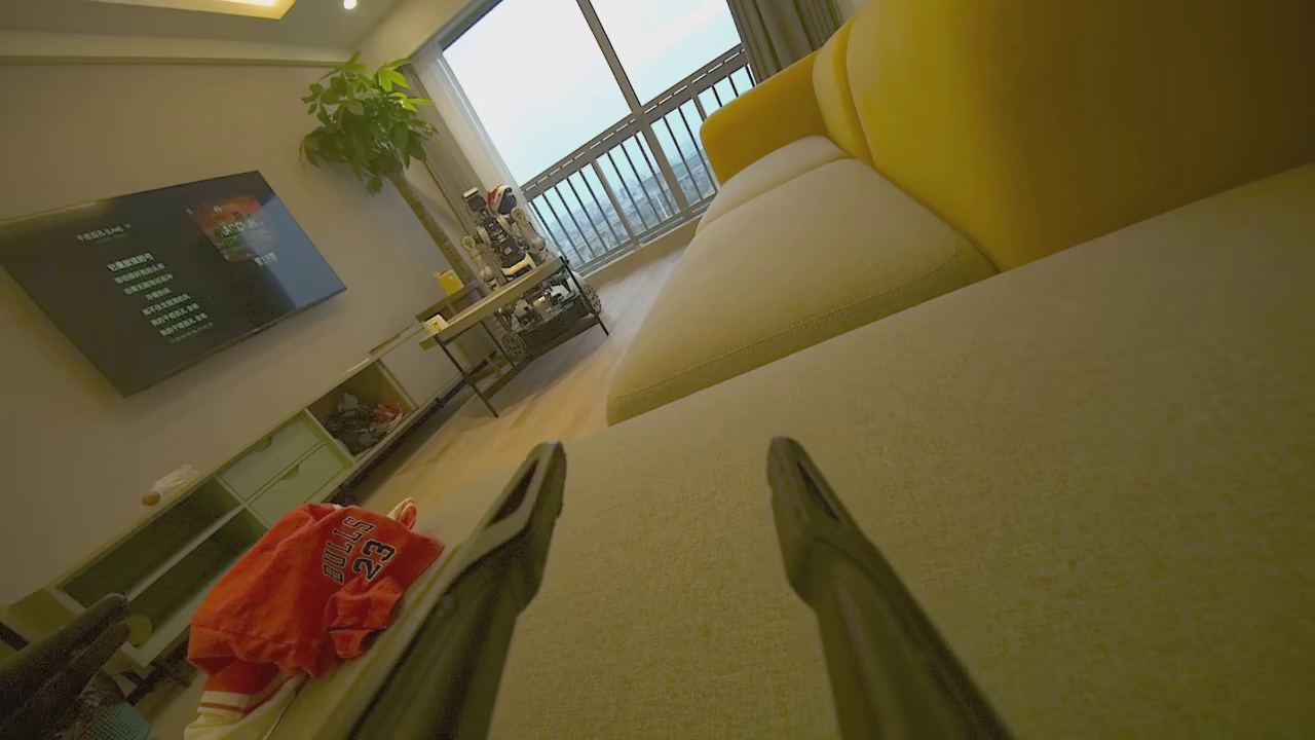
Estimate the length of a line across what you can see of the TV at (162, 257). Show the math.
Physical size: about 78.3 cm
Opposite edges: (131, 193), (211, 354)
Size in pixels = sqrt((211 - 131)^2 + (354 - 193)^2) = 180 px
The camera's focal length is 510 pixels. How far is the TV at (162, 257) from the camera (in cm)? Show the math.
Depth = focal length * physical size / size in pixels = 510 * 78.3 / 180 = 221.8 cm
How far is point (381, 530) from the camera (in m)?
0.48
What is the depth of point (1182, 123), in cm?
43.8
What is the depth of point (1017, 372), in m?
0.30
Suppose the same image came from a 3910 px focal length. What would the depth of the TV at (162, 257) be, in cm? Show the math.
Depth = focal length * physical size / size in pixels = 3910 * 78.3 / 180 = 1700.8 cm
